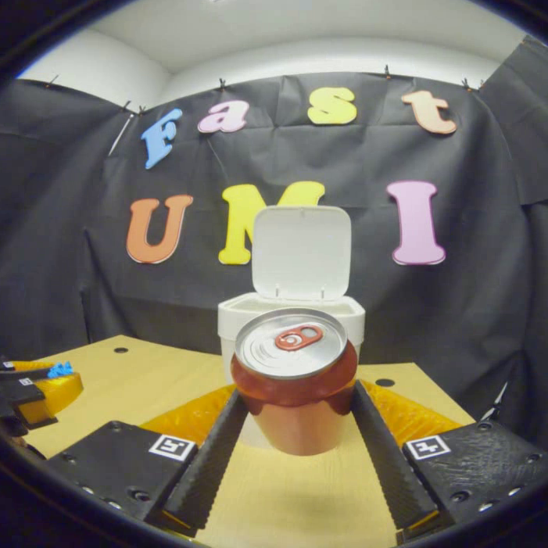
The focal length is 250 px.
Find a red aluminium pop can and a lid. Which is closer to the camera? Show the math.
Red aluminium pop can: at (294, 363), depth ≈ 10.4 cm
Lid: at (301, 245), depth ≈ 46.3 cm
Depths: 10.4 < 46.3
Closer to the camera: red aluminium pop can
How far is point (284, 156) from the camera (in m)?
0.767
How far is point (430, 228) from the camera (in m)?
0.646
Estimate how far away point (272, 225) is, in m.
0.462
